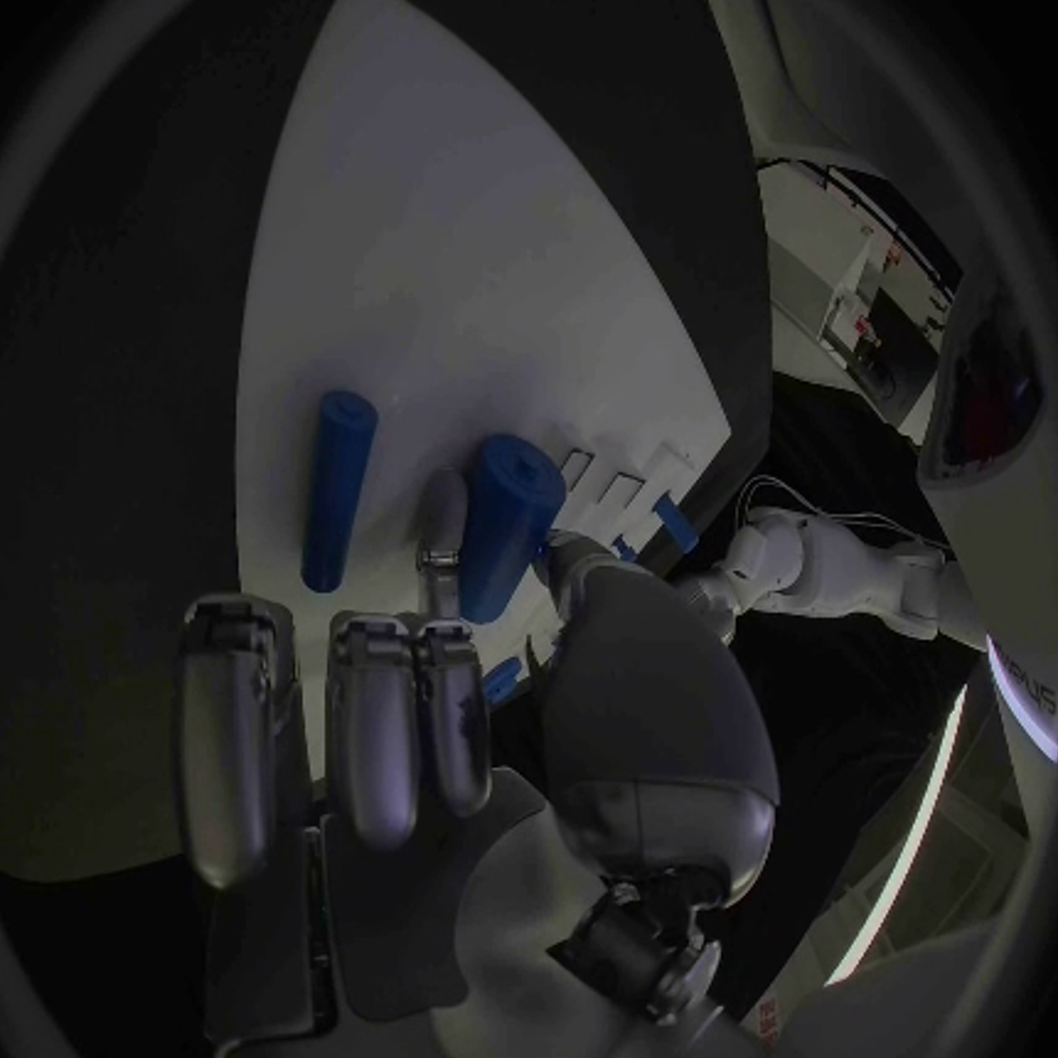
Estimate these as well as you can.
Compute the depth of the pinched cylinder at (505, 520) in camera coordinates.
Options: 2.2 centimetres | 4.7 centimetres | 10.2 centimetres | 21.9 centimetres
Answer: 10.2 centimetres
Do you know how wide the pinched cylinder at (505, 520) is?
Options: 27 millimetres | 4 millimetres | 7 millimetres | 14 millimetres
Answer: 27 millimetres
